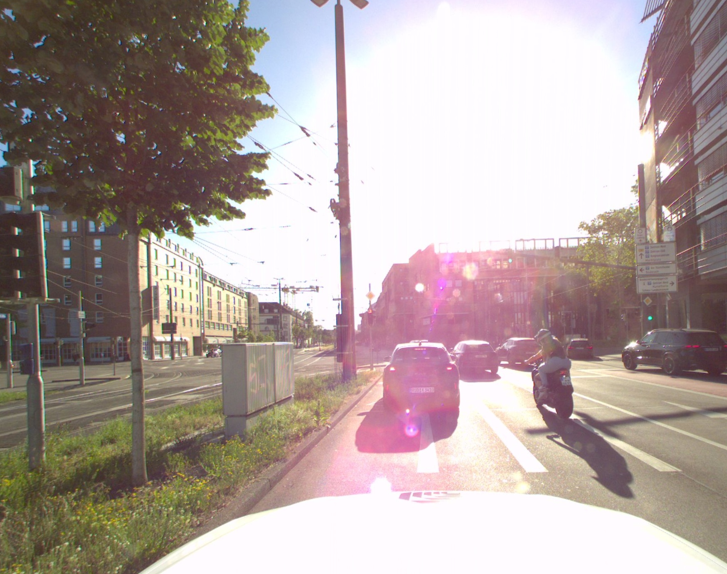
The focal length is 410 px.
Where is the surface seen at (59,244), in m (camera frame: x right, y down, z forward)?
(-44.85, -5.66, 70.56)

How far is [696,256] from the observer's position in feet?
66.9

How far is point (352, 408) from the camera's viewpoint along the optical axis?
8.76 m

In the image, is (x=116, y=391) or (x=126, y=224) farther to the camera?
(x=116, y=391)

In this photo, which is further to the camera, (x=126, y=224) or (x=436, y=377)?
(x=436, y=377)

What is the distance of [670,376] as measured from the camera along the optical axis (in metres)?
12.8

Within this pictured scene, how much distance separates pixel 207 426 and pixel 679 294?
3056 centimetres

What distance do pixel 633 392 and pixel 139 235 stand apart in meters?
11.1

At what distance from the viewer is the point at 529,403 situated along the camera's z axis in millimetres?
8605

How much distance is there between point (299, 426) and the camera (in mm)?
6476

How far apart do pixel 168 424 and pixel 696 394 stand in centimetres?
1216

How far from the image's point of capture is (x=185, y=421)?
25.7 feet

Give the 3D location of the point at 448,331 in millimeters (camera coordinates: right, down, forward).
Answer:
(16636, 8464, 75921)

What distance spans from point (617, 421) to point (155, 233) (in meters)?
7.38

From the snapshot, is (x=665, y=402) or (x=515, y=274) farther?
(x=515, y=274)

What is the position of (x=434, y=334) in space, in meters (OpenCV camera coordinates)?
(14.04, 9.16, 76.33)

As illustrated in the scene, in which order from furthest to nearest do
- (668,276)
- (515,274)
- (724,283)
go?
(515,274) → (724,283) → (668,276)

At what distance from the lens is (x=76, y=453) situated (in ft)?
22.9

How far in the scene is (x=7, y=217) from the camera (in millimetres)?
6133

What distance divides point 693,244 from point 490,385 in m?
21.1

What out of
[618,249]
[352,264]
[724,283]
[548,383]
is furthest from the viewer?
[618,249]

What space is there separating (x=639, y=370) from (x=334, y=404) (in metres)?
14.4

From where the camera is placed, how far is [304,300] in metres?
44.8
